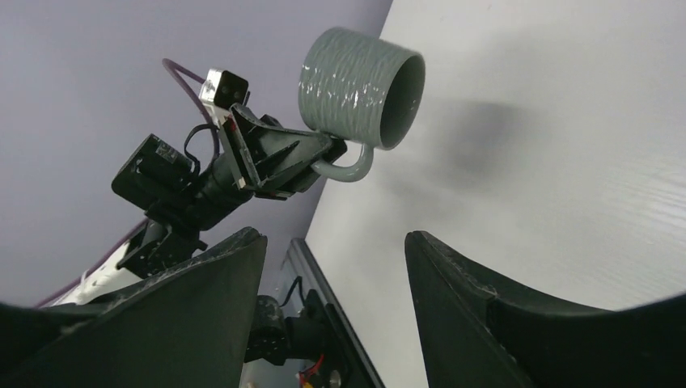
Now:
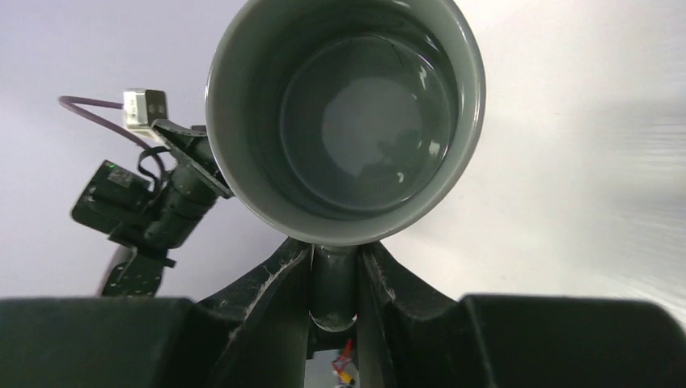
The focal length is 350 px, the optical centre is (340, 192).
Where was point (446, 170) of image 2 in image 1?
moved
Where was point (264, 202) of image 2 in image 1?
moved
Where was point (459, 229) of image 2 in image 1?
hidden
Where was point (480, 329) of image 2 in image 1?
on the gripper
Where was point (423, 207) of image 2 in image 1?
moved
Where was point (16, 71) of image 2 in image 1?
out of view
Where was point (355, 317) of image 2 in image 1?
moved
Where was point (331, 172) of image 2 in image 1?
out of view
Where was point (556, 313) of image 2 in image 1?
on the gripper
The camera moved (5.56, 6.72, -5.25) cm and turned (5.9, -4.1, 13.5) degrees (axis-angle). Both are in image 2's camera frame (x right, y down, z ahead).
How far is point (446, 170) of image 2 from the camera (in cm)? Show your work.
In image 1: it moved, so can't triangulate
Estimated depth ≈ 10.1 cm
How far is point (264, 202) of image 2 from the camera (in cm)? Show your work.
In image 1: it moved, so can't triangulate
Estimated depth ≈ 11.0 cm
